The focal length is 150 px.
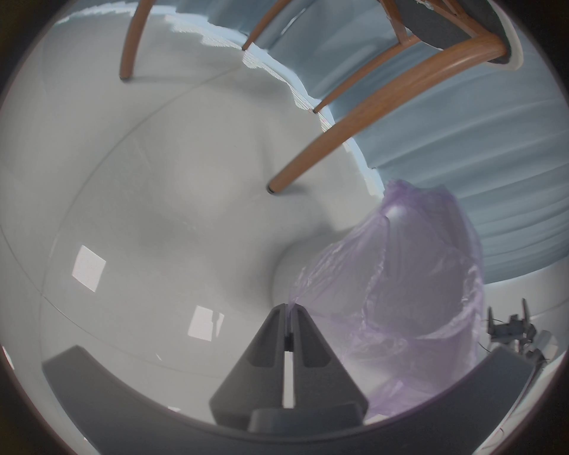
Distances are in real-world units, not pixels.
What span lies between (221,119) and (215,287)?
11.62 inches

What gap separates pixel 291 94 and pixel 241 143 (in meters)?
0.35

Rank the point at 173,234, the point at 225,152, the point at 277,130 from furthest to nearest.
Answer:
the point at 277,130 → the point at 225,152 → the point at 173,234

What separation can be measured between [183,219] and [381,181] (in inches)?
31.83

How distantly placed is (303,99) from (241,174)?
0.45 meters

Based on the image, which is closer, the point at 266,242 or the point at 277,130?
the point at 266,242

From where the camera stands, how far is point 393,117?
17.13 inches

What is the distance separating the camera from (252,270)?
0.23m

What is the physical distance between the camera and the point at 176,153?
0.609 feet

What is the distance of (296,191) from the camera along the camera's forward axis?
0.32 m

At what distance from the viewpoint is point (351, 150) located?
1.977 feet

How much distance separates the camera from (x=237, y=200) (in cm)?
23.7

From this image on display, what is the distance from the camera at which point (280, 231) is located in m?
0.28

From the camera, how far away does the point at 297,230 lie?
0.30m

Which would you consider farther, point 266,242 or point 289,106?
point 289,106

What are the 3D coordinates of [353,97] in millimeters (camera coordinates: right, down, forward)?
(243, -472, 418)

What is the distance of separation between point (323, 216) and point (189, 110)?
14.10 inches

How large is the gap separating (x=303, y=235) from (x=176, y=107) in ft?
1.12

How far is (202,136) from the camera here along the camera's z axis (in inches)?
8.43

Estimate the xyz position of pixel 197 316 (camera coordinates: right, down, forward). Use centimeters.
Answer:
(-11.4, 11.5, 16.6)

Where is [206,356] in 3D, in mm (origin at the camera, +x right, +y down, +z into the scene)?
(-107, 174, 156)

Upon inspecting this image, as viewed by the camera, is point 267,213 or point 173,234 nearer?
point 173,234

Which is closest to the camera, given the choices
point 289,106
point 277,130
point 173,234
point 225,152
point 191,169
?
point 173,234
